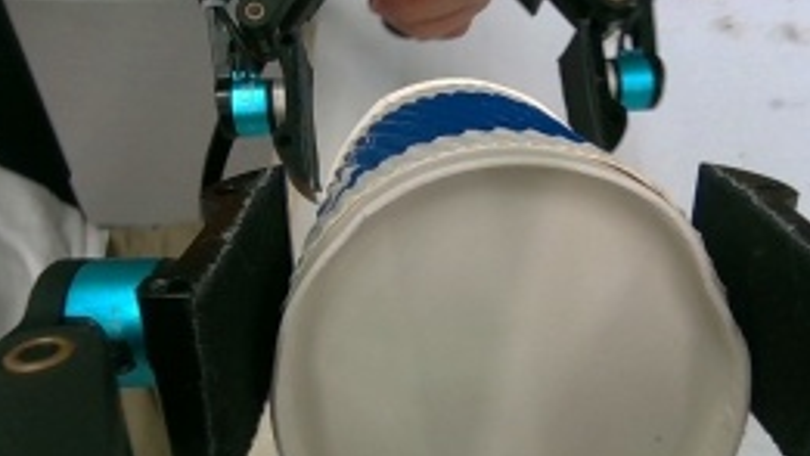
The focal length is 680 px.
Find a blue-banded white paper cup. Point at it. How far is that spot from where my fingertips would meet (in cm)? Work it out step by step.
Where the fingertips would meet: at (491, 289), depth ≈ 11.2 cm
Blue-banded white paper cup: at (513, 383), depth ≈ 8.7 cm
Forward = object depth − fingertip depth = 8.7 − 11.2 = -2.5 cm
Right of the fingertips ≈ 0.1 cm
Down from the fingertips ≈ 1.1 cm
Distance = √(forward² + right² + down²) = √((-2.5)² + 0.1² + 1.1²) = 2.7 cm
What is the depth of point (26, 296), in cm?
33.7
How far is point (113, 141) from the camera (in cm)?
120.9
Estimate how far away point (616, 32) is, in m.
0.192
